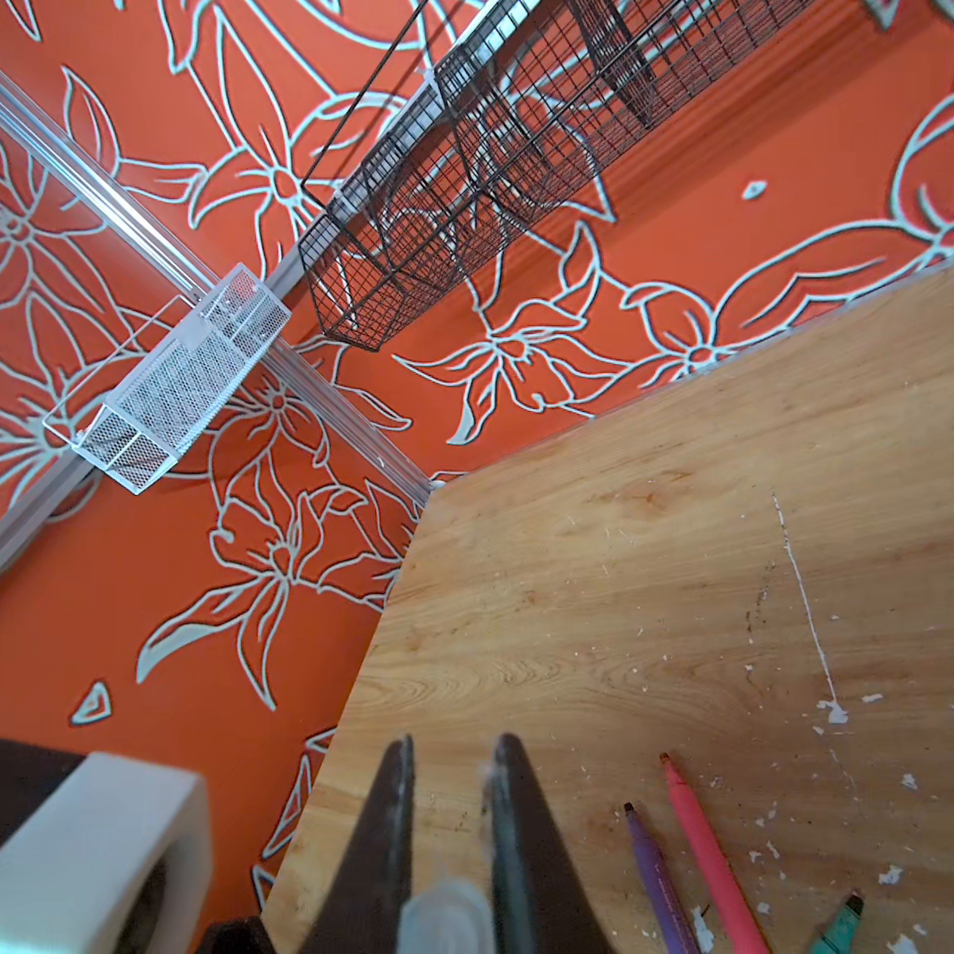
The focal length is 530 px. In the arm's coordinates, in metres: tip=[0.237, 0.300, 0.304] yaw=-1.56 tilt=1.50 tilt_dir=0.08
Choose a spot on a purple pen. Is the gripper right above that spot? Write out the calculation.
Purple pen: at (649, 859)
Going straight down, the gripper lands at: (448, 766)
Error right in the image ≈ -0.106 m (measured in the arm's xy plane; from this camera angle, the point appears right of the landing spot)
Error up in the image ≈ 0.101 m (measured in the arm's xy plane; from this camera angle, the point appears below the landing spot)
Image right, in the arm's axes = (cos(yaw), sin(yaw)) = (cos(-1.56), sin(-1.56)) = (0.011, -1.000)
Image up, in the arm's axes = (-sin(yaw), cos(yaw)) = (1.000, 0.011)
Move = error right · image right + error up · image up = -0.106 · (0.011, -1.000) + 0.101 · (1.000, 0.011) = (0.100, 0.107) m
Goal = tip + move = (0.237, 0.300) + (0.100, 0.107) = (0.337, 0.407) m
Distance to move = √(0.100² + 0.107²) = 0.146 m
Lined up (within 0.02 m)? 0.146 ≥ 0.02, so no
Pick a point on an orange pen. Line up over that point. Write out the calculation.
Orange pen: at (739, 922)
Going straight down, the gripper lands at: (448, 766)
Error right in the image ≈ -0.065 m (measured in the arm's xy plane; from this camera angle, the point appears right of the landing spot)
Error up in the image ≈ 0.062 m (measured in the arm's xy plane; from this camera angle, the point appears below the landing spot)
Image right, in the arm's axes = (cos(yaw), sin(yaw)) = (cos(-1.56), sin(-1.56)) = (0.011, -1.000)
Image up, in the arm's axes = (-sin(yaw), cos(yaw)) = (1.000, 0.011)
Move = error right · image right + error up · image up = -0.065 · (0.011, -1.000) + 0.062 · (1.000, 0.011) = (0.061, 0.066) m
Goal = tip + move = (0.237, 0.300) + (0.061, 0.066) = (0.298, 0.366) m
Distance to move = √(0.061² + 0.066²) = 0.090 m
Already lined up (within 0.02 m)? 0.090 ≥ 0.02, so no
